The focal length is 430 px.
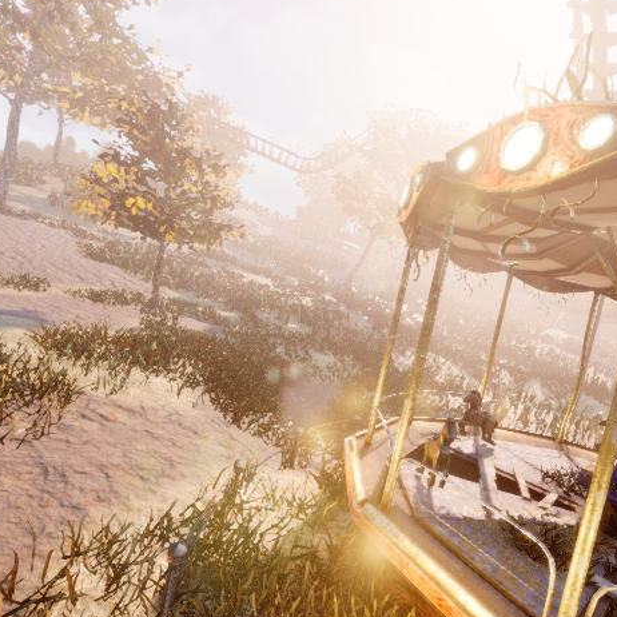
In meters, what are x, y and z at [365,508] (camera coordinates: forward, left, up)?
(4.23, -0.59, -2.03)

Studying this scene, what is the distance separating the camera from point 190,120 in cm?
1588

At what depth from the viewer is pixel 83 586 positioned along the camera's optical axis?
384cm

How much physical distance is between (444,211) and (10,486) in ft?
18.6

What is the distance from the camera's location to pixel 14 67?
31765mm

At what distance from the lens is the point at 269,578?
14.0ft

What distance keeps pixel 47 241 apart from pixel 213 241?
12107 millimetres

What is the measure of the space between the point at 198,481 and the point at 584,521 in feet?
15.1

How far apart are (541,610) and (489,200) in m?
3.69

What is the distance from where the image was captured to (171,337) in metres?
11.1

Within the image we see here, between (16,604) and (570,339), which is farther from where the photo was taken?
(570,339)

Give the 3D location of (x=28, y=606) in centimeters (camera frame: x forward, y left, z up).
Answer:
(328, 205, -221)

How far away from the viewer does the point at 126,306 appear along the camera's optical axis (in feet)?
55.9

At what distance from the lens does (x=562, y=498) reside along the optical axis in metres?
5.90

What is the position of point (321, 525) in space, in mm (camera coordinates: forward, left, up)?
(5750, -190, -2967)

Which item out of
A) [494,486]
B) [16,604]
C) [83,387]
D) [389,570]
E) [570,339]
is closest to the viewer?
[16,604]

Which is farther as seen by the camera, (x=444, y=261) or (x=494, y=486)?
(x=494, y=486)

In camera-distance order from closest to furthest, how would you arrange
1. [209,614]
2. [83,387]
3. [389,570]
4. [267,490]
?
[209,614]
[389,570]
[267,490]
[83,387]

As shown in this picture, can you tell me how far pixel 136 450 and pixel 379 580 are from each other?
138 inches

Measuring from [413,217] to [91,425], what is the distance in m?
5.21

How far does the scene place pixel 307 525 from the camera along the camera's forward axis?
585 cm

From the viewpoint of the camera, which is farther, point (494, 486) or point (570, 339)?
point (570, 339)

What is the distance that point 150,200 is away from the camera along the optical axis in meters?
14.3
